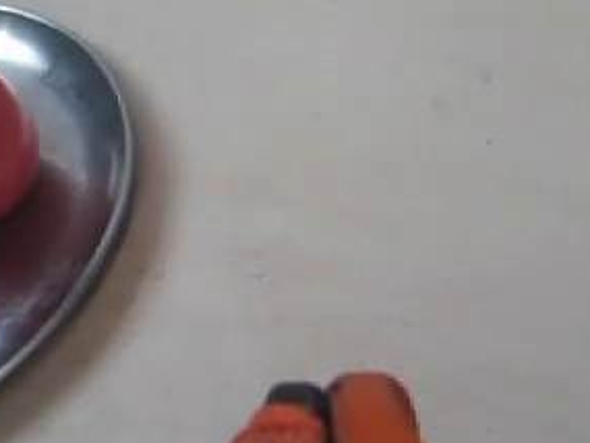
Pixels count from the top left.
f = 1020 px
measured depth of the plate at pixel (x=85, y=179) (centimetres) = 46.2
measured depth of point (x=531, y=359) (centimetres) = 37.9
measured depth of point (x=336, y=237) (centimetres) = 42.8
